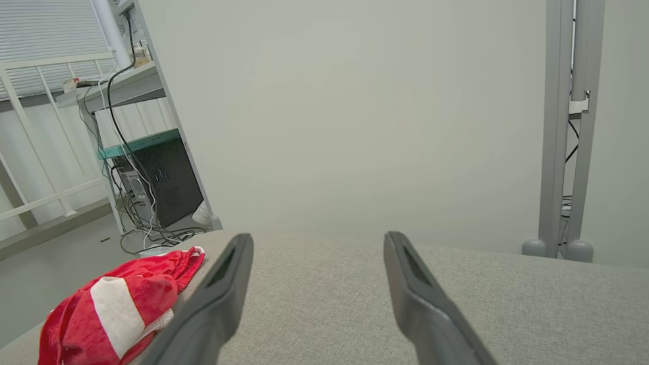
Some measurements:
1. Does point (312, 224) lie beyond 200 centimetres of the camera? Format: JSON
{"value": false}
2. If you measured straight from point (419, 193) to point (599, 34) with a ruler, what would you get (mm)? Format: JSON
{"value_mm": 385}
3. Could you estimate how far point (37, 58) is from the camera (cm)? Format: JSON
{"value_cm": 191.0}
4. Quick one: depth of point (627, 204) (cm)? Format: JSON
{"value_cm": 53.1}
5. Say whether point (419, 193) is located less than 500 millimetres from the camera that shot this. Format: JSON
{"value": false}
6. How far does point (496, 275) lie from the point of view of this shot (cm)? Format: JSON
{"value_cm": 35.1}
